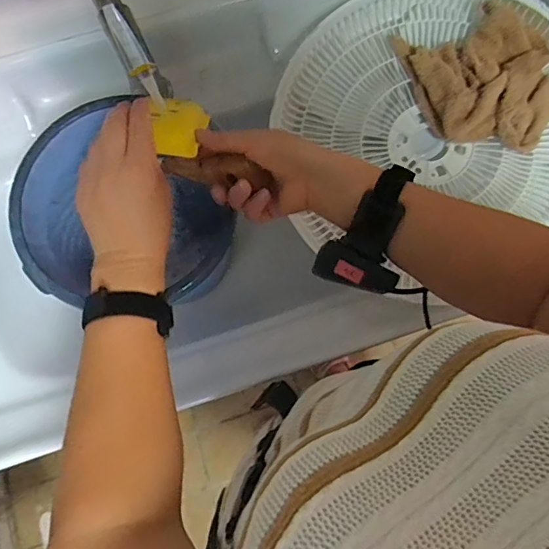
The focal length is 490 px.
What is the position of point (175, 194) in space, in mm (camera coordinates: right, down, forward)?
(-133, -110, 657)

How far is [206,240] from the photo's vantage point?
0.671m

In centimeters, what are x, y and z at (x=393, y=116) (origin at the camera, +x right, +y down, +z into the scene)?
(15.3, -20.3, 59.8)

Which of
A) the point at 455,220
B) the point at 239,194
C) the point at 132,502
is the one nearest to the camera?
the point at 132,502

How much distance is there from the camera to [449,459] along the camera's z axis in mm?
220

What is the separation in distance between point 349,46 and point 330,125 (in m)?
0.104

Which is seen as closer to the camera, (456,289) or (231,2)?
(456,289)

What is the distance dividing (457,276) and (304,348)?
0.270 metres

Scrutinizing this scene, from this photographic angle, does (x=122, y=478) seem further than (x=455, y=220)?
No

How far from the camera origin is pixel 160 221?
1.349ft

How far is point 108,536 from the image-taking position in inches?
11.58

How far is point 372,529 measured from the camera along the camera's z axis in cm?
20.4

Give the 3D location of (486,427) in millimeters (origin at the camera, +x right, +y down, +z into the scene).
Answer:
(96, 68, 221)

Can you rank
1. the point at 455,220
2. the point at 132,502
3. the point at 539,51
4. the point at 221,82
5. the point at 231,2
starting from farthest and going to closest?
the point at 221,82
the point at 231,2
the point at 539,51
the point at 455,220
the point at 132,502

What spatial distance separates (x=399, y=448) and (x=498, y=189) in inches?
17.28

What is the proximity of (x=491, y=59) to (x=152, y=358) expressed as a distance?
49.9 centimetres

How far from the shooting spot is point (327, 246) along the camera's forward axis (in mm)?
422

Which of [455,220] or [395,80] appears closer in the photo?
[455,220]

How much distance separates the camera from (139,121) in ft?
1.347

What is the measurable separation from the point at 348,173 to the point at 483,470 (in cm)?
25.2

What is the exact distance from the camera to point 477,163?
574 mm

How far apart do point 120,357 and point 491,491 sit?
25.9 centimetres

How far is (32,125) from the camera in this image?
0.642 m
